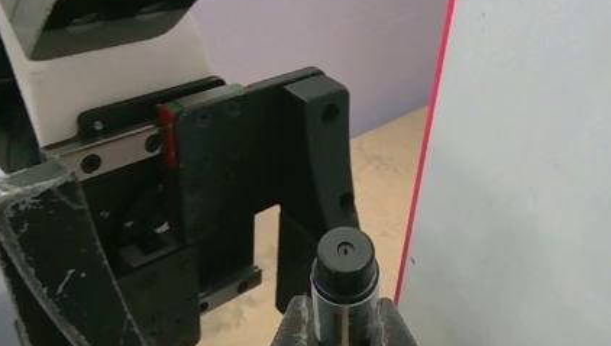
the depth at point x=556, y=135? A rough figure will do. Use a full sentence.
The estimated depth of point x=556, y=135 from the camera is 26 cm.
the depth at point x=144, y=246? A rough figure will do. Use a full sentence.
The estimated depth of point x=144, y=246 from the camera is 21 cm.
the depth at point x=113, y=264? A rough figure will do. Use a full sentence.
The estimated depth of point x=113, y=264 from the camera is 20 cm.
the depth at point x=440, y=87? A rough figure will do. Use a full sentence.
The estimated depth of point x=440, y=87 from the camera is 37 cm.
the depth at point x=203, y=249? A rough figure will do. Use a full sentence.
The estimated depth of point x=203, y=249 from the camera is 23 cm.
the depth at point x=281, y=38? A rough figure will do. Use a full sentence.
The estimated depth of point x=281, y=38 from the camera is 82 cm.
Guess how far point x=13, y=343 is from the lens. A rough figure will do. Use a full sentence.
The distance between the lens and point x=13, y=343 is 74 cm.
